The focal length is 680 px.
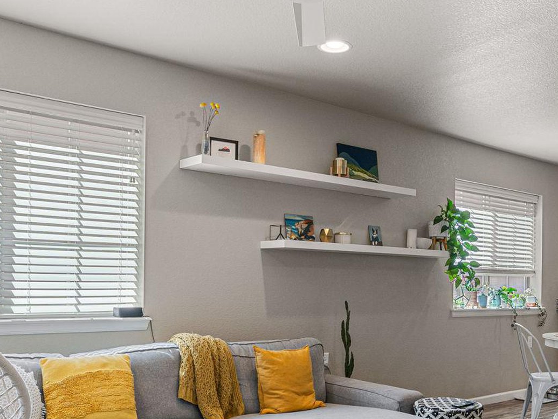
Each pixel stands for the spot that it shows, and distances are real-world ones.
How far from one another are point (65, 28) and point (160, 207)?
3.49 ft

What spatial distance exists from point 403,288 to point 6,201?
308cm

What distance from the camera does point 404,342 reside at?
5.40 meters

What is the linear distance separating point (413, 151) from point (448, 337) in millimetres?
1623

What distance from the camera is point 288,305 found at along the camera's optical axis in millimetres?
4641

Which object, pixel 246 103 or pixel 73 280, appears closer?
pixel 73 280

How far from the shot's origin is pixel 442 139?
584 cm

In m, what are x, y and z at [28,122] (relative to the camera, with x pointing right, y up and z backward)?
(-1.30, 0.43, -3.73)

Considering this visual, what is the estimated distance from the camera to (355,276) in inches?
200

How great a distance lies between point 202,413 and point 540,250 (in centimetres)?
450

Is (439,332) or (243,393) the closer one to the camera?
(243,393)

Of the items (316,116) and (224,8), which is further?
(316,116)

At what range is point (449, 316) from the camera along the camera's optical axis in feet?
19.0

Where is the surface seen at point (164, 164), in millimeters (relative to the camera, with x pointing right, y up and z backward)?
(-663, 250, -4134)

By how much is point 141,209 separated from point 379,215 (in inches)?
78.8

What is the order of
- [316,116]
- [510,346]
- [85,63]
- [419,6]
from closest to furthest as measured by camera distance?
[419,6] → [85,63] → [316,116] → [510,346]

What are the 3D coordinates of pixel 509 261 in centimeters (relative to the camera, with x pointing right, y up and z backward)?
(224, -52, -650)

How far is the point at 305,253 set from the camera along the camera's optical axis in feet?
15.6

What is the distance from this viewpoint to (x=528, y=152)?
6447 millimetres

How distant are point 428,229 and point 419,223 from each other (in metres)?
0.13

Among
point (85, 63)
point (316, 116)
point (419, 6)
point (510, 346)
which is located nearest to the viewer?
point (419, 6)

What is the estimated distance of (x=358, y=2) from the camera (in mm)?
3287

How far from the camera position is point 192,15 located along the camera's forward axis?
3.52 metres
